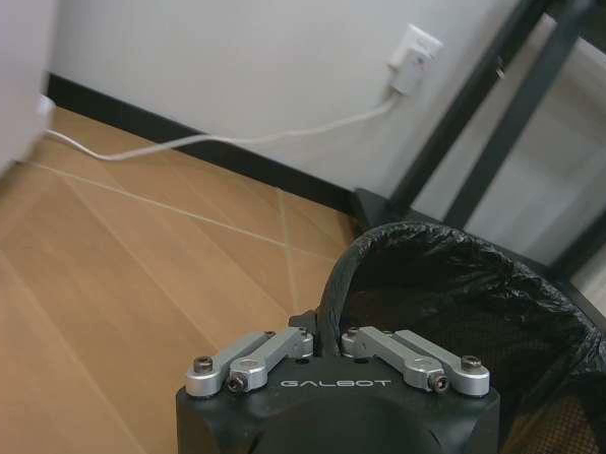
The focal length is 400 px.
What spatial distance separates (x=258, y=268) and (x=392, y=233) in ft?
1.472

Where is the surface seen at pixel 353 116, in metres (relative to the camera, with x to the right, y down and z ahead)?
(0.111, -0.246, 0.891)

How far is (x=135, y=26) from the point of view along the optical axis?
2.456 feet

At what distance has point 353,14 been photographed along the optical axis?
0.780m

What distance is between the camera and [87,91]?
79.2cm

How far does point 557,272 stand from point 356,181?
23.72 inches

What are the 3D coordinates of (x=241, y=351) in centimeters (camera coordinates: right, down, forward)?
(-2.3, 4.7, 15.2)

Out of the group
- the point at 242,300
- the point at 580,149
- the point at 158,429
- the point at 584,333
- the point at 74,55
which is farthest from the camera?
the point at 580,149

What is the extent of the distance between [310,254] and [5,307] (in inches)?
19.46

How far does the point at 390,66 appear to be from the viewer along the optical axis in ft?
2.748

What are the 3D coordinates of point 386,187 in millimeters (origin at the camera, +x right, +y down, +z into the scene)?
(208, -98, 998)

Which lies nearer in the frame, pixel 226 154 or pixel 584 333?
pixel 584 333

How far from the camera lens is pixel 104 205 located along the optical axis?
62.2 centimetres

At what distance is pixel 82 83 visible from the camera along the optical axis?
0.790 meters

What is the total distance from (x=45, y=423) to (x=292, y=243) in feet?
1.667

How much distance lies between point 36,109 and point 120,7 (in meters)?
0.306

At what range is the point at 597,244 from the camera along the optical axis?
0.997 metres

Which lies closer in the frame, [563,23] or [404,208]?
[563,23]

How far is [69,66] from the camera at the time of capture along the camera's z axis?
771 mm

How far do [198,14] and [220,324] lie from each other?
57.7 centimetres

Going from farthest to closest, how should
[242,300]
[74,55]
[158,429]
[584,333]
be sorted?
1. [74,55]
2. [242,300]
3. [158,429]
4. [584,333]

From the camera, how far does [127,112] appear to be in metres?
0.821

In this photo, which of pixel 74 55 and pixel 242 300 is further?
pixel 74 55
